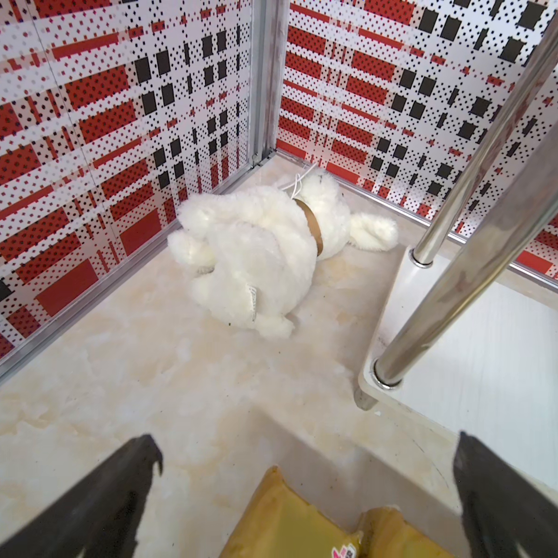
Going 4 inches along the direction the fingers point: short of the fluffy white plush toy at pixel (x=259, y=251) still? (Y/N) Y
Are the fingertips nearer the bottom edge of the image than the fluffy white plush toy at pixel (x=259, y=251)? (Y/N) Y
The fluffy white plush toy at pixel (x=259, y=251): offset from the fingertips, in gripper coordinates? left 1.4 inches, then down 1.0 inches, then forward 8.2 inches
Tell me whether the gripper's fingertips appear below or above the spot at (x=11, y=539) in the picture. above
